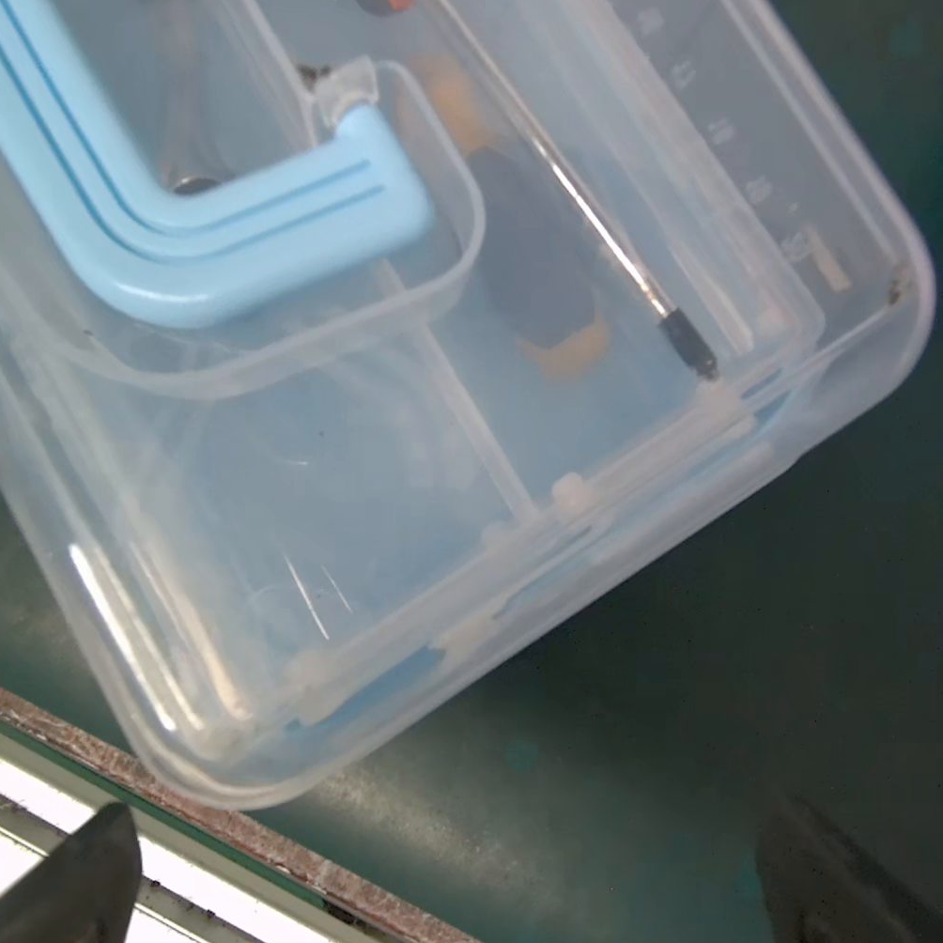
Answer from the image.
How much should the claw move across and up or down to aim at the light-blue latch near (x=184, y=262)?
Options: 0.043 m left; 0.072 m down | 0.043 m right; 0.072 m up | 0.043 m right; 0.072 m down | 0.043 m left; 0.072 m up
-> 0.043 m left; 0.072 m up
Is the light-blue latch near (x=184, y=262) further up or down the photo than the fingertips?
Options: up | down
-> up
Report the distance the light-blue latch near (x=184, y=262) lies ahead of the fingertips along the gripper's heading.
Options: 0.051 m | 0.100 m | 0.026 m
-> 0.051 m
